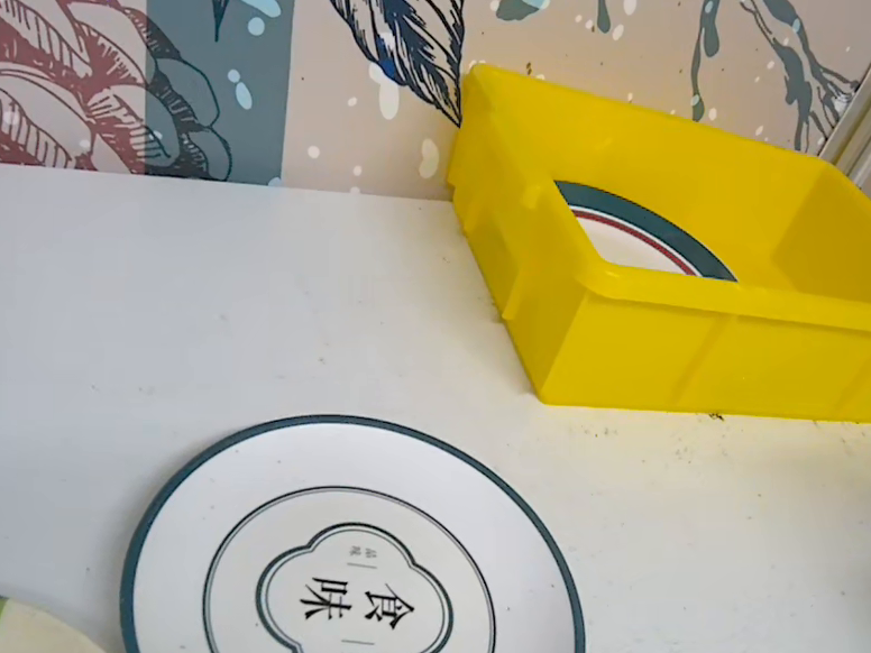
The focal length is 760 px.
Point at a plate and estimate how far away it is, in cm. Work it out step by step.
Location: (351, 603)
Edges: (124, 624), (581, 624)
Apparent span = 581 - 124 = 457 px
Real span ~ 17.8 cm
Distance from the camera = focal length * real span / apparent span = 760 * 17.8 / 457 = 29.6 cm
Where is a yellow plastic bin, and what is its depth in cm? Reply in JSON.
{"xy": [837, 327], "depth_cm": 48.9}
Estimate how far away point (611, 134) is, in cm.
60.5
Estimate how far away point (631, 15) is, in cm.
59.3
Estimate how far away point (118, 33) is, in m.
0.44
